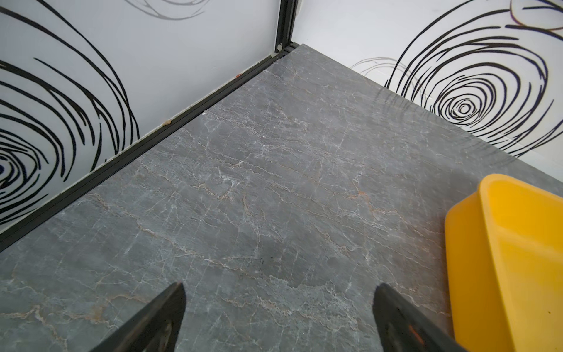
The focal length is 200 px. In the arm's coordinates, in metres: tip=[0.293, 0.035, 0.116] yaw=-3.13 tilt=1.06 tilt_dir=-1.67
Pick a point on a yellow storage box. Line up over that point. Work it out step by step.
Yellow storage box: pixel (505, 224)
Going straight down, the gripper lands at: (257, 302)
Gap right in the image: about 0.331 m
Gap up in the image: about 0.088 m
Image right, in the arm's axes = (cos(yaw), sin(yaw)) = (cos(-3.13), sin(-3.13)) = (-1.000, -0.012)
Image up, in the arm's axes = (-sin(yaw), cos(yaw)) = (0.012, -1.000)
Move = gap right * image right + gap up * image up = 0.331 * (-1.000, -0.012) + 0.088 * (0.012, -1.000) = (-0.330, -0.092) m
New position = tip + move = (0.293, 0.035) + (-0.330, -0.092) = (-0.037, -0.057) m
Length of the move = sqrt((-0.330)^2 + (-0.092)^2) = 0.343 m
Lined up to begin with (within 0.02 m)? 0.343 >= 0.02, so no
